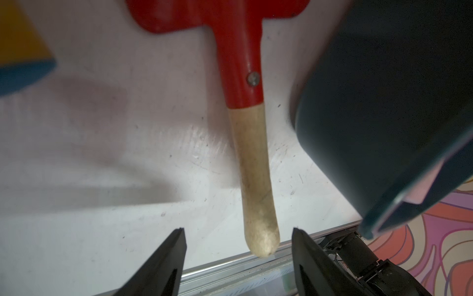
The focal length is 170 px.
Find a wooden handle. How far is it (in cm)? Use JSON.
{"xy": [247, 118], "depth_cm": 7.0}
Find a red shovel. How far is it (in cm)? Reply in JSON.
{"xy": [234, 17], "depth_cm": 5.7}
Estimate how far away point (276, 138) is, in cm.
11.3
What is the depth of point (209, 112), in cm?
8.3
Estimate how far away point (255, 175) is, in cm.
8.1
